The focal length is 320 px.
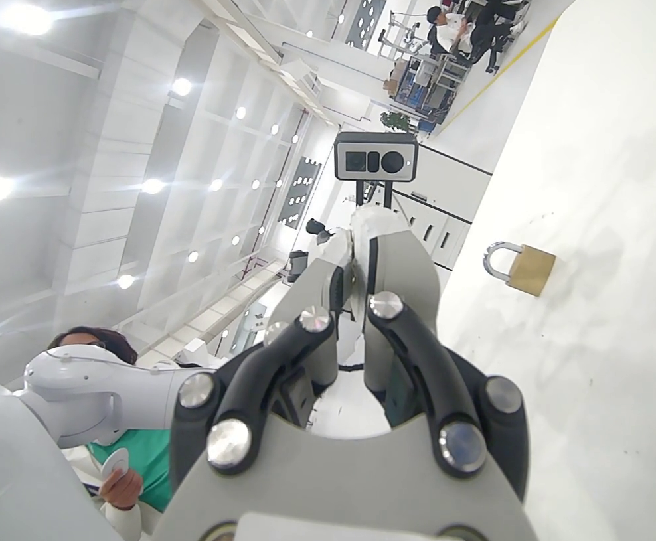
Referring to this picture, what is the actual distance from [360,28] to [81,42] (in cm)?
539.2

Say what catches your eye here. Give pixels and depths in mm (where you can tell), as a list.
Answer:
- plant (398, 123)
- white table (640, 193): 209 mm

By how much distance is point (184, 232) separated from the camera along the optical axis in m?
4.877

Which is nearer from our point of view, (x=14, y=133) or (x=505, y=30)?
(x=14, y=133)

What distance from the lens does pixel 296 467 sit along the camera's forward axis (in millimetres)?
67

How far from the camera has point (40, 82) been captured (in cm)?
227.2

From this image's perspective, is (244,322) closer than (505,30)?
No

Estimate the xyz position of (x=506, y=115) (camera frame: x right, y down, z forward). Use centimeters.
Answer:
(170.2, -145.8, 277.1)

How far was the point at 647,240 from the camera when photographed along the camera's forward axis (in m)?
0.192

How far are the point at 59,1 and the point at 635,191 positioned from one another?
3574 millimetres

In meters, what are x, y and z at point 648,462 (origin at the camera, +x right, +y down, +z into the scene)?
(0.160, 0.098, 0.152)

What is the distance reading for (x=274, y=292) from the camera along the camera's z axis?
7.005m

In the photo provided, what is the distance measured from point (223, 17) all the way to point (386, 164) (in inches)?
174.22

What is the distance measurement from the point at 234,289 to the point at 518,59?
5994 mm

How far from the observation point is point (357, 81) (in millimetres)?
5090

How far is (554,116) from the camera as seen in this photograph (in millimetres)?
377

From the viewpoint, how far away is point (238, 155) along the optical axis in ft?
17.241

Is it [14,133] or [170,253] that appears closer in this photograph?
[14,133]
